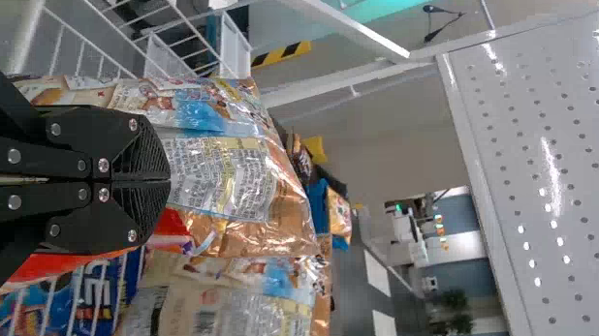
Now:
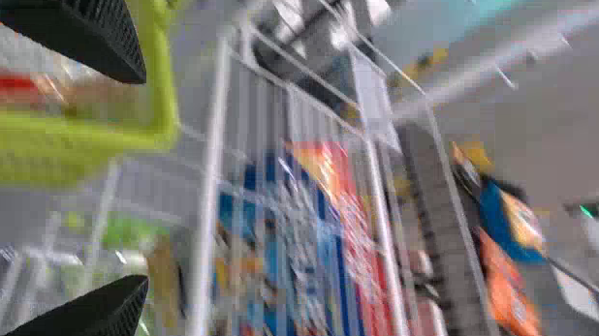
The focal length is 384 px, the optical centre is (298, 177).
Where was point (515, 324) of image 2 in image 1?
hidden
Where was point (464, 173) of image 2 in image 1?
[299, 162]
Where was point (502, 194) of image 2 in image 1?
[327, 187]
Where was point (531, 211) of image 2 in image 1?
[347, 204]
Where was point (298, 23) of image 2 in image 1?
out of view
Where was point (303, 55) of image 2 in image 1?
[174, 5]
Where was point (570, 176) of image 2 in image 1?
[383, 181]
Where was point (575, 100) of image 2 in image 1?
[398, 119]
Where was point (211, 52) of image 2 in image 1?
[19, 0]
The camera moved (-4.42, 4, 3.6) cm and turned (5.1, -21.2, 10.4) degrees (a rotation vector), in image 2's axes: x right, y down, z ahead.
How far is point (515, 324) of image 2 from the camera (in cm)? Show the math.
Match in image 1: hidden, so can't triangulate
Estimated depth ≈ 101.8 cm
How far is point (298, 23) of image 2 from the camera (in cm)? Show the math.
Match in image 1: out of view, so can't triangulate
Estimated depth ≈ 255.7 cm
